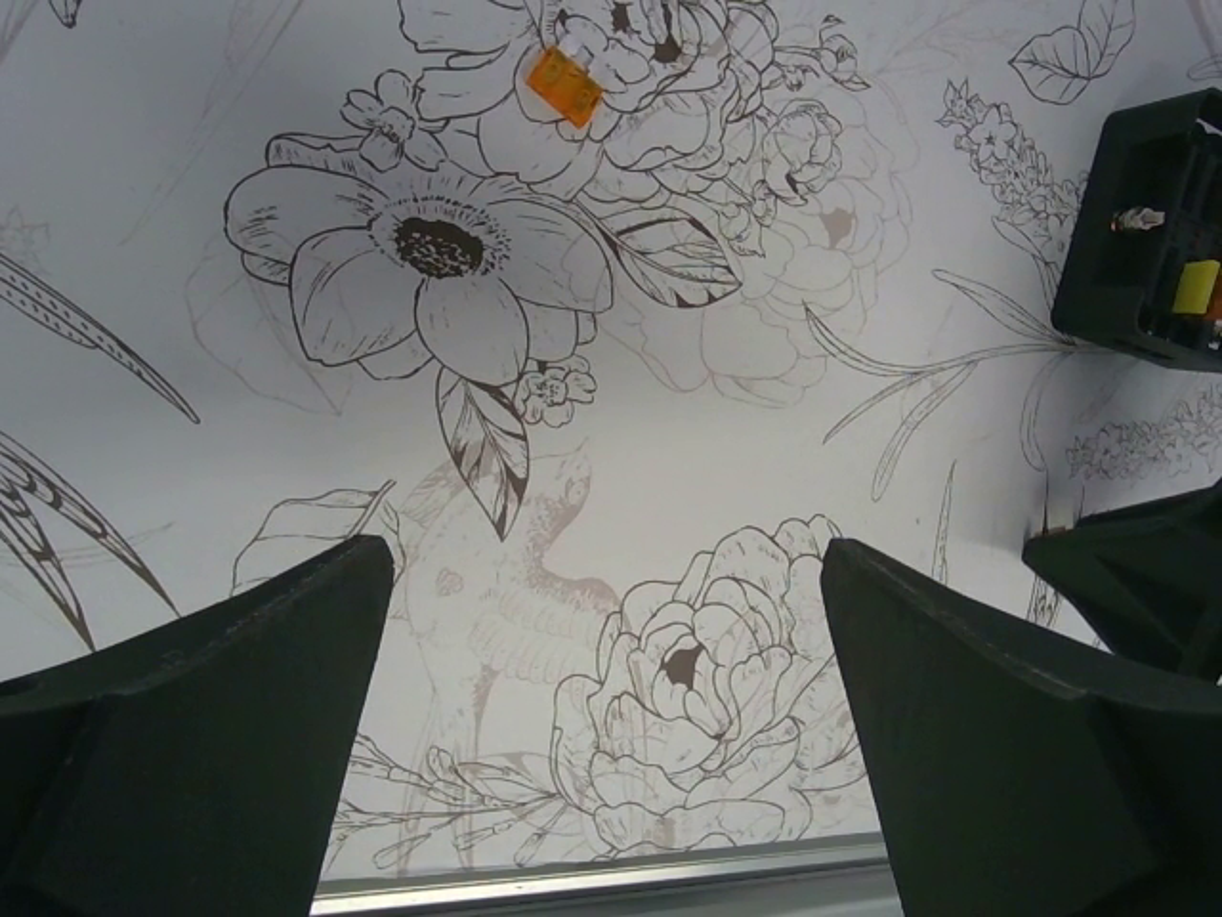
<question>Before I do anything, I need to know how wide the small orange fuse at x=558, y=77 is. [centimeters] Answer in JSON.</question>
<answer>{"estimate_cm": 1.9}</answer>
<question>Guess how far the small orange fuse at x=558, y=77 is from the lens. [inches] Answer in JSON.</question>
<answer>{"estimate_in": 7.8}</answer>
